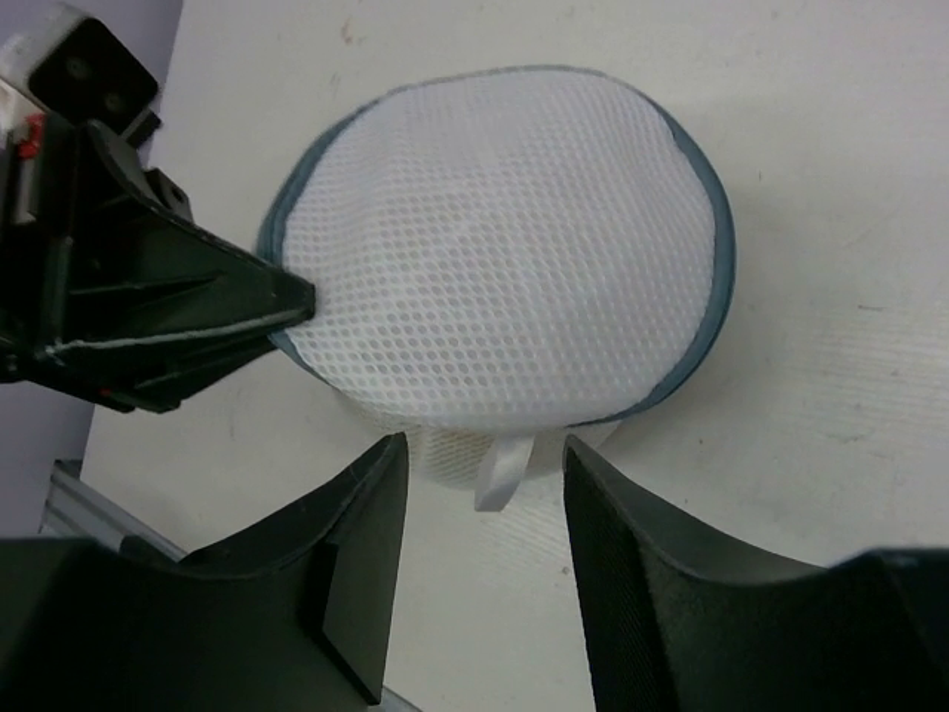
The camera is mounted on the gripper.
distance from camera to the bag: 19.1cm
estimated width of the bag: 16.2cm
